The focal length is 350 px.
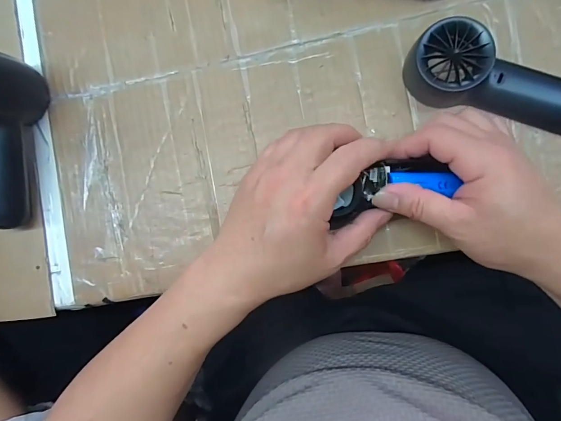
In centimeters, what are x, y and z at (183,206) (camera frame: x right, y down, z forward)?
(-8.8, -0.4, 31.7)

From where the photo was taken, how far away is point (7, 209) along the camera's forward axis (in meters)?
0.314

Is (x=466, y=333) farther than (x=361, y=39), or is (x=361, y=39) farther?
(x=466, y=333)

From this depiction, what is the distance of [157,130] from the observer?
1.052ft

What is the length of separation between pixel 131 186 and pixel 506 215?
29.6 cm

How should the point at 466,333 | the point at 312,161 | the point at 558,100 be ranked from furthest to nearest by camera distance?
the point at 466,333 > the point at 558,100 > the point at 312,161

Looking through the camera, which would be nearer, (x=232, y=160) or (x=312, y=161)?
(x=312, y=161)

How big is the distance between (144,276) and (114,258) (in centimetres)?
3.4

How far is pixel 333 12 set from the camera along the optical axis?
30.6 centimetres

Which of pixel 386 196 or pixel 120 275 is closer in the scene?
pixel 386 196

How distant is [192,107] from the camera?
31.6cm

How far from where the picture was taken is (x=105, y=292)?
0.324 meters

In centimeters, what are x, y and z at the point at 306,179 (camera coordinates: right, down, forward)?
(1.6, -2.0, 22.6)

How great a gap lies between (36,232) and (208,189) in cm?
17.2

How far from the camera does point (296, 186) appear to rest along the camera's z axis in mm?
226

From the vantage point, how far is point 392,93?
299 millimetres

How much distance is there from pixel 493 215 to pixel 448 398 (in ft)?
0.487

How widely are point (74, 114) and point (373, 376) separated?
0.353 meters

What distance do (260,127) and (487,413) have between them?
11.21 inches

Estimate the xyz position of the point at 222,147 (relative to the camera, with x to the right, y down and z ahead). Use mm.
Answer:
(-52, -56, 313)

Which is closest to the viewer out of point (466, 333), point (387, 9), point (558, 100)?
point (558, 100)

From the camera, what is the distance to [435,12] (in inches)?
11.62

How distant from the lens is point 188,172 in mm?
317
